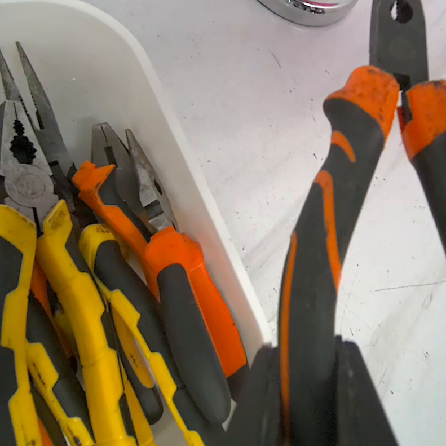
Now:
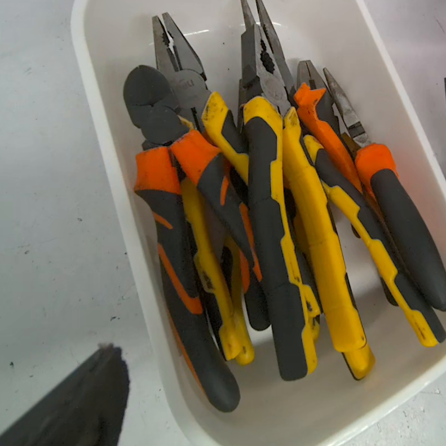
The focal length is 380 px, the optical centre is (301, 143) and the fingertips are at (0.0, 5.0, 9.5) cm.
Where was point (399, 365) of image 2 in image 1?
out of view
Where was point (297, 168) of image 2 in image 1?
[61, 279]
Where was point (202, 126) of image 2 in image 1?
out of view
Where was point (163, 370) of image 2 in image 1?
out of view
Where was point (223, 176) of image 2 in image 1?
out of view
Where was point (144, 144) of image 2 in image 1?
out of view
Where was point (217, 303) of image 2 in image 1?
out of view
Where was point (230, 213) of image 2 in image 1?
out of view
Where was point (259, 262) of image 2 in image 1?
out of view
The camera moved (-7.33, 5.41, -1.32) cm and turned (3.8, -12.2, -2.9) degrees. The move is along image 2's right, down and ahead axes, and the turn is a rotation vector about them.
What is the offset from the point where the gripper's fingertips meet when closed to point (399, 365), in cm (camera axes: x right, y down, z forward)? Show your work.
Same point in image 1: out of view, so can't triangulate
Depth ≈ 19.4 cm
Right of the camera ≈ 5.0 cm
Down from the camera ≈ 10.6 cm
Offset = (right, down, depth) − fingertips = (5.0, 10.6, 19.4) − (0.0, 5.0, 9.5) = (5.0, 5.6, 9.9) cm
If I closed now, would that point be between the fingertips? no
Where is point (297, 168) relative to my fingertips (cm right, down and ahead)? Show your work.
Same point in image 1: (61, 279)
Lens distortion: small
Without the rotation = (61, 279) rotated by (-3.8, 12.2, 2.9) degrees = (152, 283)
Shift in x = 152 − 297 = -145 px
Pixels from centre = 152 − 301 = -149 px
Depth = (focal length × move right − pixels from centre × move ahead) ÷ shift = (380 × (-7.33) − (-149) × (-1.32)) ÷ (-145) = (-2785.4 − 196.68) ÷ (-145) = -2982.08 ÷ (-145) = 20.6 cm
Right of the camera ≈ -0.2 cm
Down from the camera ≈ 1.2 cm
Offset = (right, down, depth) − fingertips = (-0.2, 1.2, 20.6) − (0.0, 5.0, 9.5) = (-0.2, -3.8, 11.1) cm
If I closed now, would that point be between the fingertips? no
